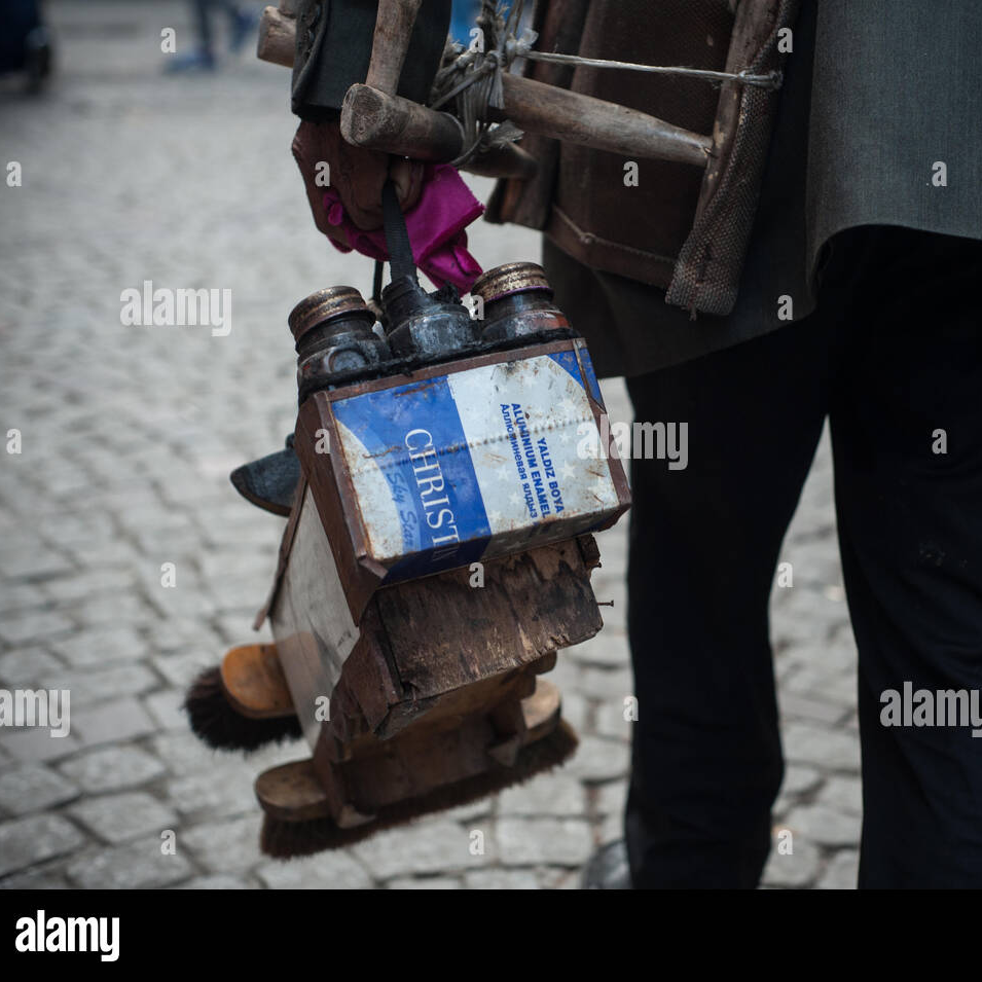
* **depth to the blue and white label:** 1.37 meters
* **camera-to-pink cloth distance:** 1.50 meters
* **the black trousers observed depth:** 1.57 meters
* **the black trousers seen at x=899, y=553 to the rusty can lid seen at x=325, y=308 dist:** 0.50 meters
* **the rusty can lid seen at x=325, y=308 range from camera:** 1.42 meters
